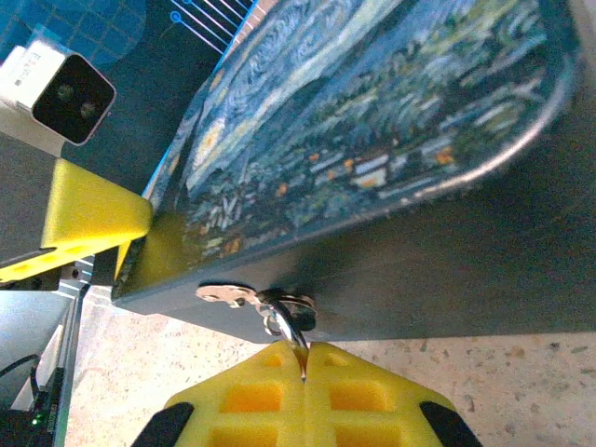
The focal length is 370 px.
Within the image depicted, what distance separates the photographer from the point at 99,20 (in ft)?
1.926

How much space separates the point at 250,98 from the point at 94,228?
0.249 ft

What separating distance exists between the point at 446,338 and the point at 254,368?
67 millimetres

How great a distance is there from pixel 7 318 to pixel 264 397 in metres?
0.786

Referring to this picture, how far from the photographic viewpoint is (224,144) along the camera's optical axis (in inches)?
4.88

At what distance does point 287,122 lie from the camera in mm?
93

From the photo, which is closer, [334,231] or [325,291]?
[334,231]

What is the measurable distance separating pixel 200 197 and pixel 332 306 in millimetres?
55

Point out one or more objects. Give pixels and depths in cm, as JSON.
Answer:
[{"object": "thin metal key", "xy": [298, 344], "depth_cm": 8.7}, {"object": "tiny dark padlock", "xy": [296, 310], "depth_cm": 9.7}, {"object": "silvery hasp", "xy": [222, 295], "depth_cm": 10.1}]

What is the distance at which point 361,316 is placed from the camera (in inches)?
4.20

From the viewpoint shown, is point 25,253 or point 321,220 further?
point 25,253

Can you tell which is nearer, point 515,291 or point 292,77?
point 515,291

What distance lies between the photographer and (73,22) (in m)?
0.574

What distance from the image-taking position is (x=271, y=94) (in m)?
0.110

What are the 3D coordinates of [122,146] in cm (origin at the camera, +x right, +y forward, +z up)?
(-32.0, 65.5, 14.6)

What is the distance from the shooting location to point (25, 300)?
2.147ft

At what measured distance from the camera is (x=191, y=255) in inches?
4.05

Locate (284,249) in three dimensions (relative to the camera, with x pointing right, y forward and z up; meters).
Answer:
(-0.003, 0.072, -0.004)
